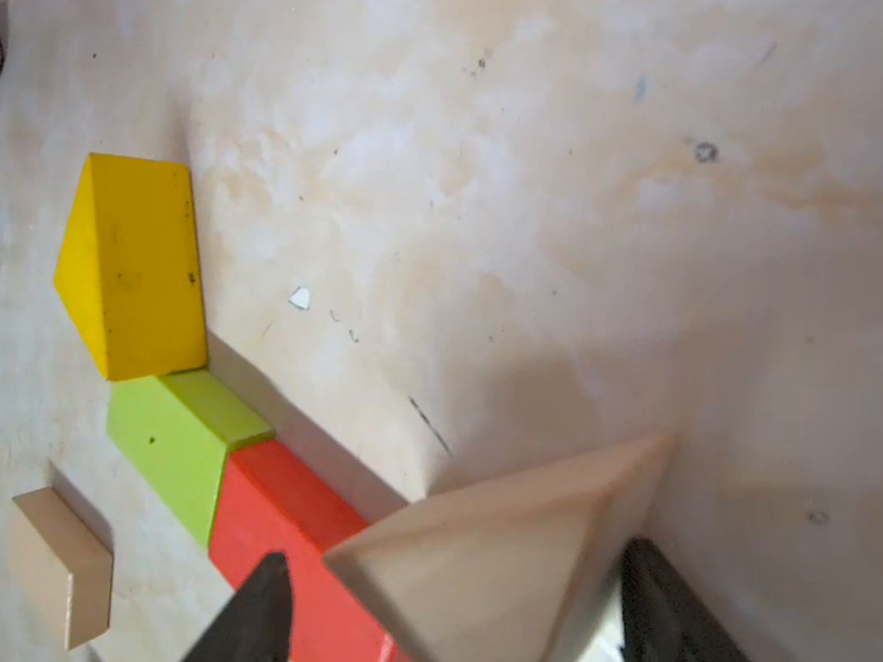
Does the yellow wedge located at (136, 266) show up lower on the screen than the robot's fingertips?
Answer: No.
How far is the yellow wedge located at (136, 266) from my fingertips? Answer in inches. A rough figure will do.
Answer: That's about 5 in.
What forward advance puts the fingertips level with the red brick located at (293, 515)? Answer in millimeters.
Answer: Approx. 29 mm.
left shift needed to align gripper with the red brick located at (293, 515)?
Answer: Yes.
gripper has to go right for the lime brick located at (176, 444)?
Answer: No.
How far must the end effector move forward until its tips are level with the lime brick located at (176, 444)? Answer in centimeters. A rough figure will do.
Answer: Roughly 6 cm ahead of the tips.
